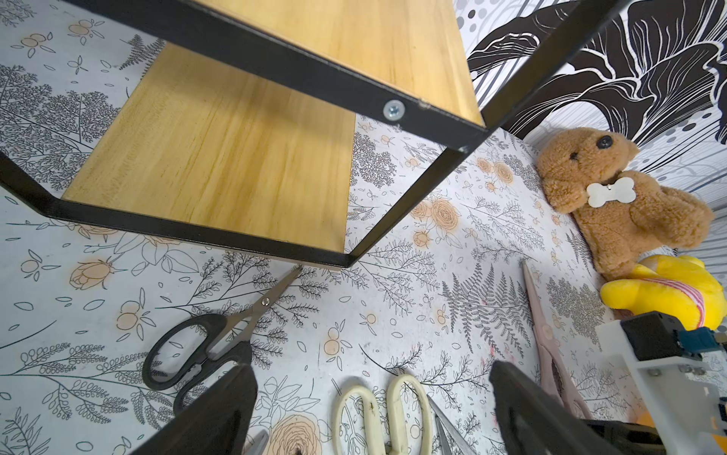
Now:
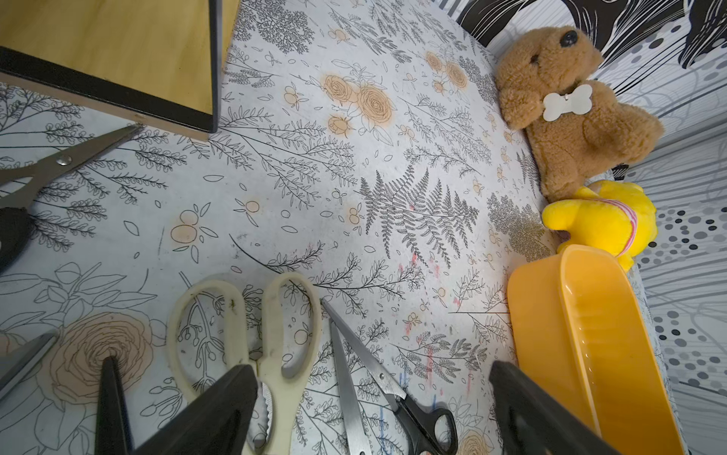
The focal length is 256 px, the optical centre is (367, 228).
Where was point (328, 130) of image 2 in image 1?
[414, 244]
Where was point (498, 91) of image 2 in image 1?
[541, 179]
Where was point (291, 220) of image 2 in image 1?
[397, 326]
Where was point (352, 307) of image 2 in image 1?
[449, 401]
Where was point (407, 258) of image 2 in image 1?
[486, 351]
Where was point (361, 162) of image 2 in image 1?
[441, 267]
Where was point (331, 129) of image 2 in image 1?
[416, 243]
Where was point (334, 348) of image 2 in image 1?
[440, 441]
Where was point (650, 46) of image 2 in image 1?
[683, 129]
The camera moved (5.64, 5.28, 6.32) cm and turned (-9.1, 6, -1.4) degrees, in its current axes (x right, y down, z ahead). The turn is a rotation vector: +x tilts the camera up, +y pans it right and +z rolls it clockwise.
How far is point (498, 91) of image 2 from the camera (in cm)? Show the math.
Match in image 1: (541, 179)
Lens distortion: small, but non-square pixels can throw off triangulation
Depth by eye: about 41.0 cm
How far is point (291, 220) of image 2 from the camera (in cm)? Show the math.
Match in image 1: (397, 326)
Lens distortion: small
Corrected for the turn = (397, 326) rotated by (9.1, -6, 1.4) degrees = (367, 282)
Shift in x = 367 - 291 = 76 px
Pixels from centre = 367 - 367 = 0 px
Depth = (focal length * move right - pixels from centre * move ahead) / shift = (256 * 5.64 - 0 * 6.32) / 76 = (1443.84 - 0) / 76 = 1443.84 / 76 = 19.0 cm
